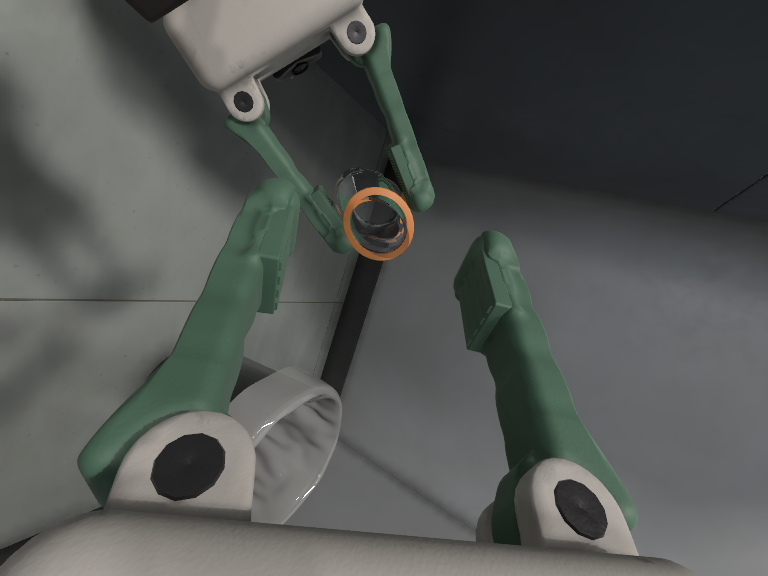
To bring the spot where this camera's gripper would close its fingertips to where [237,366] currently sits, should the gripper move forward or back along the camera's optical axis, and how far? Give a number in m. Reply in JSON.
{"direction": "back", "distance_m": 0.054}

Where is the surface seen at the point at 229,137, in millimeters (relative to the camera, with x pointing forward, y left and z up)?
(657, 282, 275)

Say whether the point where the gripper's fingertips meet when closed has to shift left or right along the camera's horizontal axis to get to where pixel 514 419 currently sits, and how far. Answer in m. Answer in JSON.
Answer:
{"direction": "right", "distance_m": 0.032}

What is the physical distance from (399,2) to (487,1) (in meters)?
0.101

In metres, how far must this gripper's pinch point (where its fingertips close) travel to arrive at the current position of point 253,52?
0.109

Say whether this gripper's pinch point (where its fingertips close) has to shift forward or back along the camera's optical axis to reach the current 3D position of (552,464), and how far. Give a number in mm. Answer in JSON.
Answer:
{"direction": "back", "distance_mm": 67}

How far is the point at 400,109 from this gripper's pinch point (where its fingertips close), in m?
0.096

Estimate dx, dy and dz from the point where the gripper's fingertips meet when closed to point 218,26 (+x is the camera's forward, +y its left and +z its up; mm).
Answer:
(20, 71, 95)

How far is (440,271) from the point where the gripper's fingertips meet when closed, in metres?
0.901

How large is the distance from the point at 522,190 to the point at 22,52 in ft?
3.043

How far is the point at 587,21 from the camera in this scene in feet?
1.122

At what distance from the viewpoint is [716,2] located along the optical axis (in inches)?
11.13

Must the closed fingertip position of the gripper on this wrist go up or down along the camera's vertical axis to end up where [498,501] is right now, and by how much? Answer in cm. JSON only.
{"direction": "down", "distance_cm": 6.1}

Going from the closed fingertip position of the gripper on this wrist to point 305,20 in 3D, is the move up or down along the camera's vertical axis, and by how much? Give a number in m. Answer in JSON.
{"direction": "up", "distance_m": 0.101}

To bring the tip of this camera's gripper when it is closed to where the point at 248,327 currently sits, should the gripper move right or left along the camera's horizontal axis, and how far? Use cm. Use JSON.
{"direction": "left", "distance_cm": 3.5}

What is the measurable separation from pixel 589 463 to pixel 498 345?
0.128 feet

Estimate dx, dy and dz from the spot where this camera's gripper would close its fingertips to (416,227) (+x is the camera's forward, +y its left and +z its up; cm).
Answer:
(92.6, -9.6, 16.2)

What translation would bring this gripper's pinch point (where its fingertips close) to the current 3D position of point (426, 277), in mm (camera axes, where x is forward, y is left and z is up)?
(905, -123, 13)

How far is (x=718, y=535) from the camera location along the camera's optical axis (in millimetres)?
723

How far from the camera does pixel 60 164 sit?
1.554ft
